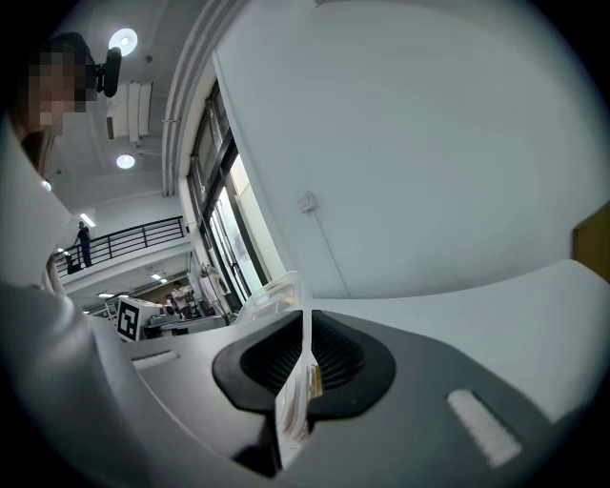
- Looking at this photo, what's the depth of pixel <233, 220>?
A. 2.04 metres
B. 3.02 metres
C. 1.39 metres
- A. 2.04 metres
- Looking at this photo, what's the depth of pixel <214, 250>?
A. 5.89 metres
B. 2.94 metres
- B. 2.94 metres
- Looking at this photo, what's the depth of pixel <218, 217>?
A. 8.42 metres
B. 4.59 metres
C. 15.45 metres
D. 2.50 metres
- D. 2.50 metres
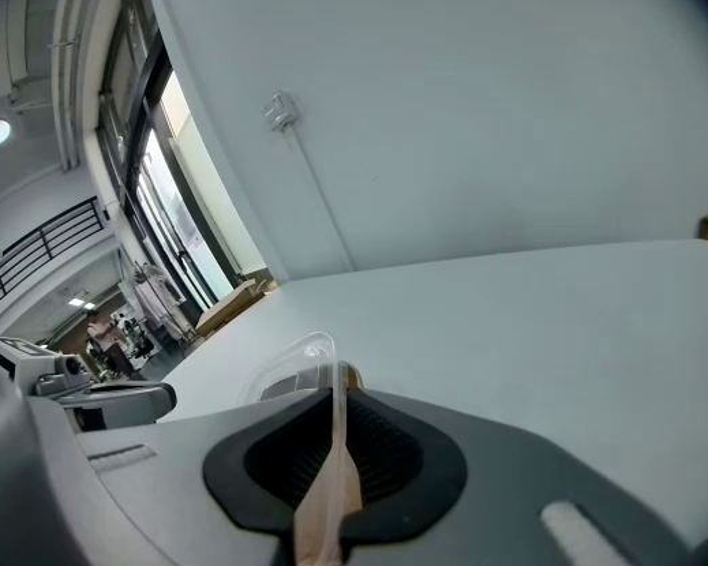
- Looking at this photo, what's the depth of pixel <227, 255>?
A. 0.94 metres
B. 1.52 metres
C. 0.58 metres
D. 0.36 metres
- B. 1.52 metres
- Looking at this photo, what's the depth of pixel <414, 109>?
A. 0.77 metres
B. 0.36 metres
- B. 0.36 metres
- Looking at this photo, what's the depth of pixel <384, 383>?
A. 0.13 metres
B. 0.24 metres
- B. 0.24 metres
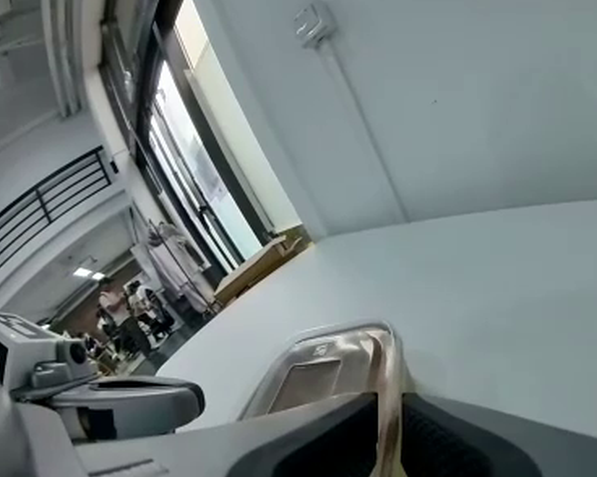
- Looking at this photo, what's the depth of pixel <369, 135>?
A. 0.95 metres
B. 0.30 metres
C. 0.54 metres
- C. 0.54 metres
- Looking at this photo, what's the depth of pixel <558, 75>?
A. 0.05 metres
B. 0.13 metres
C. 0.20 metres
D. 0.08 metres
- C. 0.20 metres
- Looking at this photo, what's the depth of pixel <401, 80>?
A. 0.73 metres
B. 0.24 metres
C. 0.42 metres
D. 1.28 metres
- C. 0.42 metres
